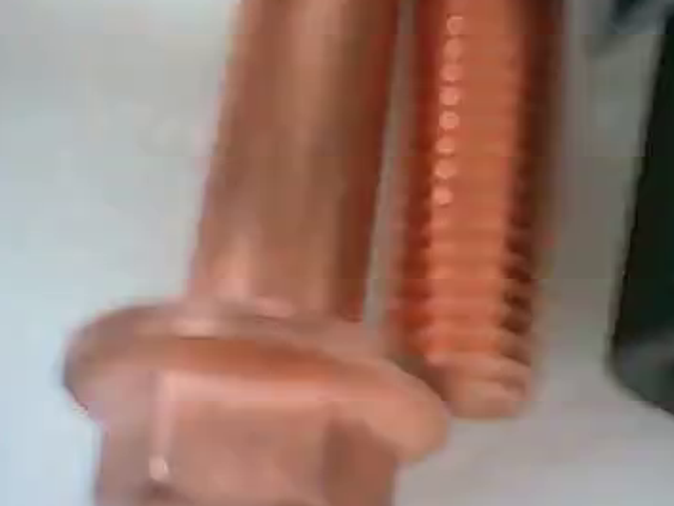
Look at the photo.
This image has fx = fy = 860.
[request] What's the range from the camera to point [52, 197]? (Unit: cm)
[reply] 12.5 cm.
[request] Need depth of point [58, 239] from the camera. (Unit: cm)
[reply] 12.8 cm.
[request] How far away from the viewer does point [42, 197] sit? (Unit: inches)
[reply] 4.9 in.
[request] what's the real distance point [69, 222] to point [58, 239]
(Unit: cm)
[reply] 0.3 cm.
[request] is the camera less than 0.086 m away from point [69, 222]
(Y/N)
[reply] N.
